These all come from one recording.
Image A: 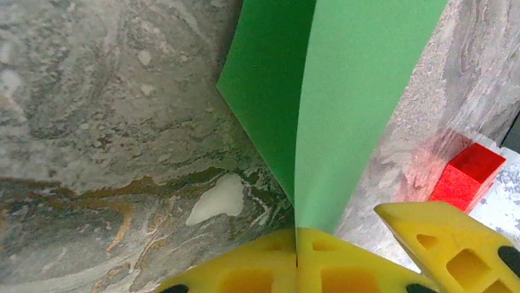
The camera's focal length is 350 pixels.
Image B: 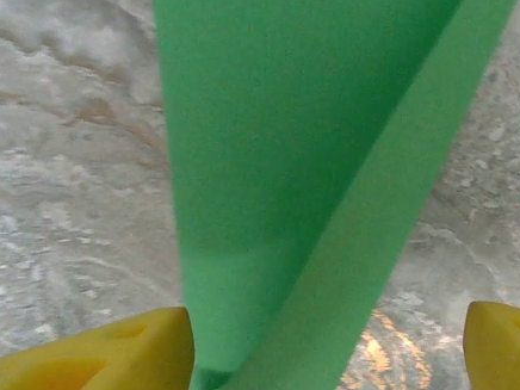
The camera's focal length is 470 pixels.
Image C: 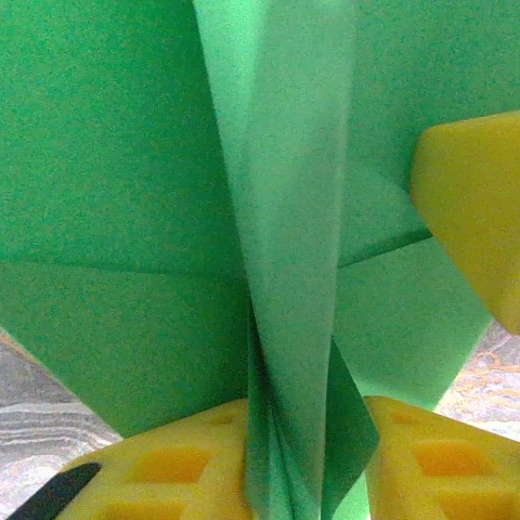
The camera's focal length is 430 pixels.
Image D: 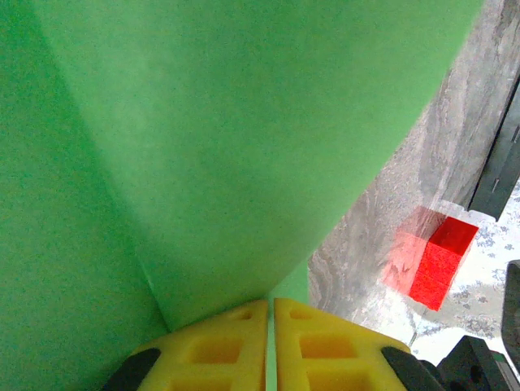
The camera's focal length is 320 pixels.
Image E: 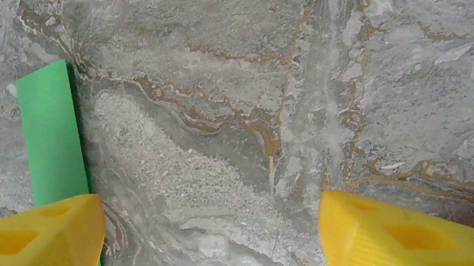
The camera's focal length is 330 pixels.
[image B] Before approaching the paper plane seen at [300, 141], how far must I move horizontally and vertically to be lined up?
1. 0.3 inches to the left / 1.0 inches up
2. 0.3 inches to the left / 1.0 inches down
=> 1. 0.3 inches to the left / 1.0 inches up
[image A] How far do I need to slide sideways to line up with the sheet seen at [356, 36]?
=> 0.5 inches to the right.
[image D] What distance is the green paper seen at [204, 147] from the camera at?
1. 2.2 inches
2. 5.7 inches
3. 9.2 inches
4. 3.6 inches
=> 1. 2.2 inches
